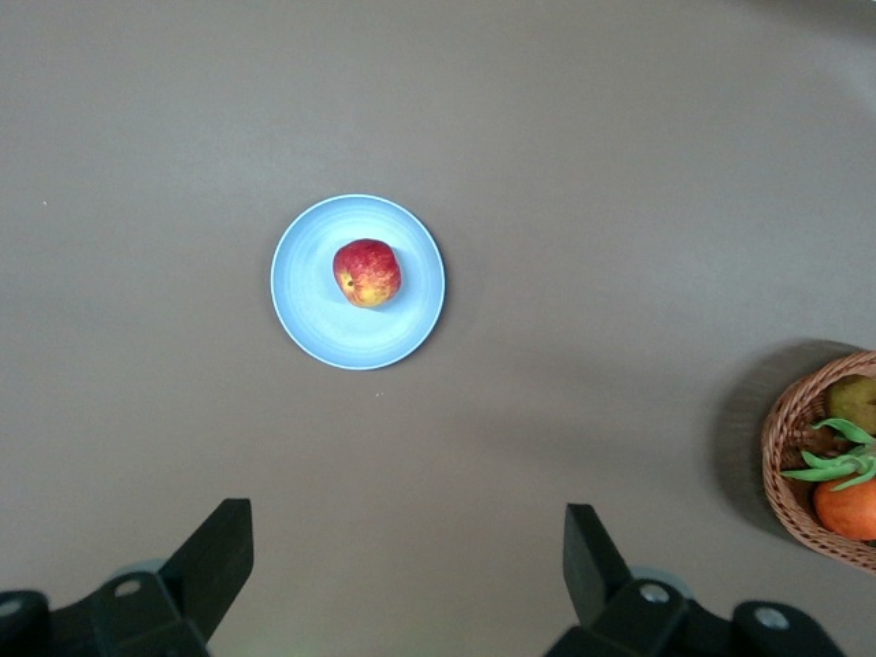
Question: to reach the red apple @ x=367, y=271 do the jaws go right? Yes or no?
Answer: no

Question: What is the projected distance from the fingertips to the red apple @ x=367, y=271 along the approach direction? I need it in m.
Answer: 0.396 metres.

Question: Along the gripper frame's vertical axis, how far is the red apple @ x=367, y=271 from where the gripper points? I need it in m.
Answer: 0.093 metres up.

